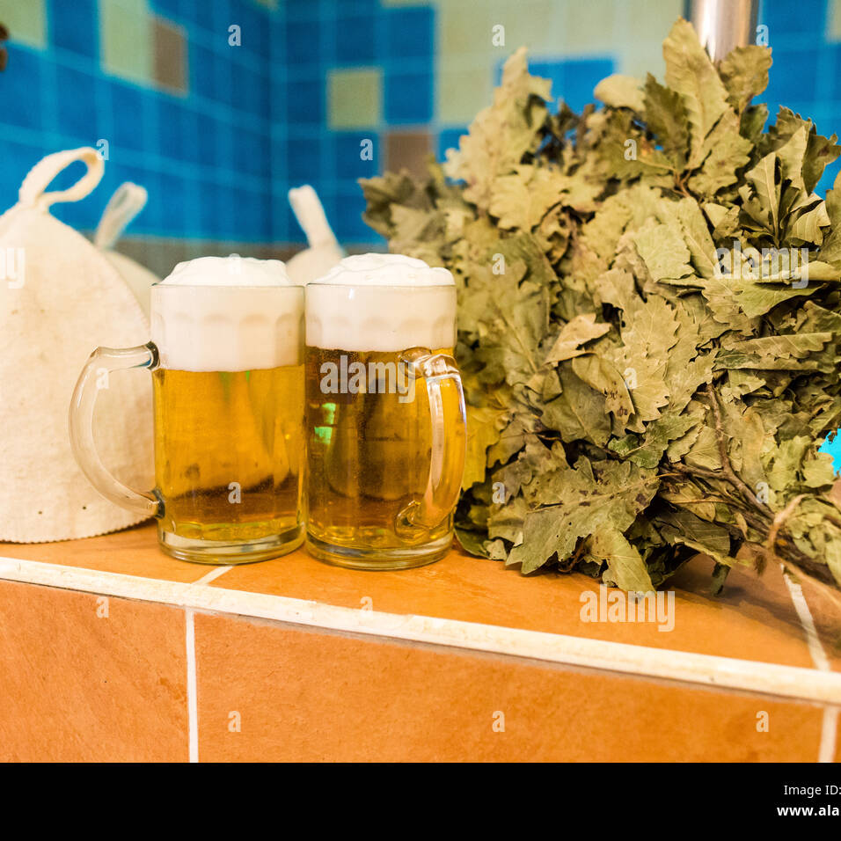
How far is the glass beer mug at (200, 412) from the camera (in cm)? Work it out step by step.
Edges: (198, 258), (198, 563)
True size ~ 20.8 cm
Size in pixels = 563 - 258 = 305 px
Focal length ~ 800 px
Depth = focal length * true size / size in pixels = 800 * 20.8 / 305 = 54.6 cm
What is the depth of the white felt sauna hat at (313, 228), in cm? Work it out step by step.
Edges: (288, 191), (326, 272)
True size ~ 8.9 cm
Size in pixels = sqrt((326 - 288)**2 + (272 - 191)**2) = 89 px
Depth = focal length * true size / size in pixels = 800 * 8.9 / 89 = 80.0 cm
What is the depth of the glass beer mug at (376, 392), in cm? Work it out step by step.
Edges: (386, 253), (384, 569)
True size ~ 20.9 cm
Size in pixels = sqrt((386 - 384)**2 + (569 - 253)**2) = 316 px
Depth = focal length * true size / size in pixels = 800 * 20.9 / 316 = 52.9 cm
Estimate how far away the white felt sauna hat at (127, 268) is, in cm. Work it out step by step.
Edges: (127, 181), (146, 316)
True size ~ 12.8 cm
Size in pixels = sqrt((146 - 127)**2 + (316 - 181)**2) = 136 px
Depth = focal length * true size / size in pixels = 800 * 12.8 / 136 = 75.3 cm
